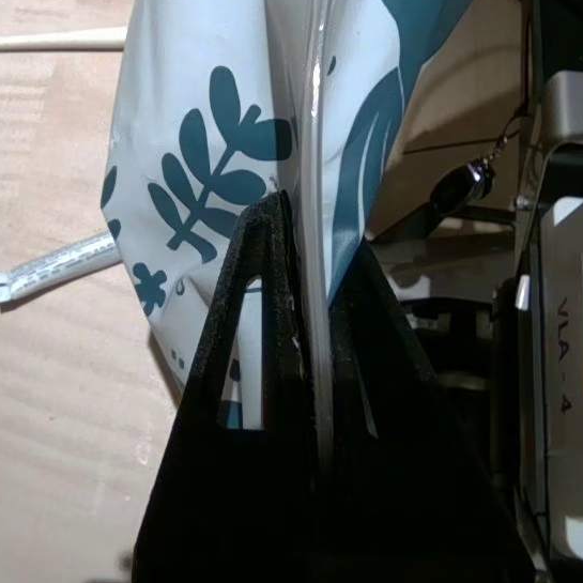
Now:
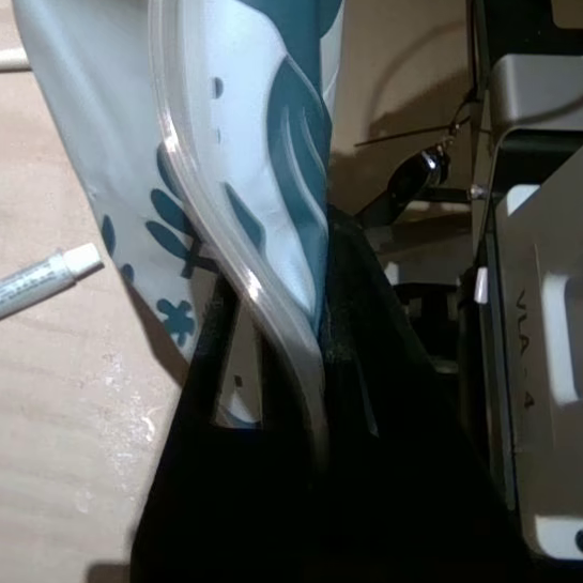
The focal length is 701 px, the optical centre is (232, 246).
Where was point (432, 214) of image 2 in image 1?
[465, 232]
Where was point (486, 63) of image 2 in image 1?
[539, 78]
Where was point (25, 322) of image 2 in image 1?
[97, 283]
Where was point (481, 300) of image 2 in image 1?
[522, 306]
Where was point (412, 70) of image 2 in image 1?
[452, 90]
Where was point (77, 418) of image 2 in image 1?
[142, 377]
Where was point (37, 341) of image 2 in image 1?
[108, 302]
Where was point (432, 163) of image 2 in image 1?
[477, 175]
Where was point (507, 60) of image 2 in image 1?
[561, 76]
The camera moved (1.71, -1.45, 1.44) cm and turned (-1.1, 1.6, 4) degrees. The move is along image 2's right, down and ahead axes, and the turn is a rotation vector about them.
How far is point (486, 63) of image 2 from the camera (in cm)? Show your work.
In image 1: (539, 78)
Lens distortion: small
Without the rotation = (539, 78) rotated by (1.1, -1.6, -4) degrees = (505, 45)
Disparity in x = 505 - 486 = 19 px
Pixels from centre = 505 - 232 = 273 px
Depth = (focal length × move right - pixels from centre × move ahead) / disparity = (701 × 1.71 - 273 × 1.44) / 19 = (1198.71 - 393.12) / 19 = 805.59 / 19 = 42.4 cm
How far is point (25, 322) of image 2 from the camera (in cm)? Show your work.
In image 1: (97, 283)
Lens distortion: small
Without the rotation = (97, 283) rotated by (1.1, -1.6, -4) degrees = (79, 280)
Disparity in x = 79 - 25 = 54 px
Pixels from centre = 79 - 232 = -153 px
Depth = (focal length × move right - pixels from centre × move ahead) / disparity = (701 × 1.71 - (-153) × 1.44) / 54 = (1198.71 - (-220.32)) / 54 = 1419.03 / 54 = 26.3 cm
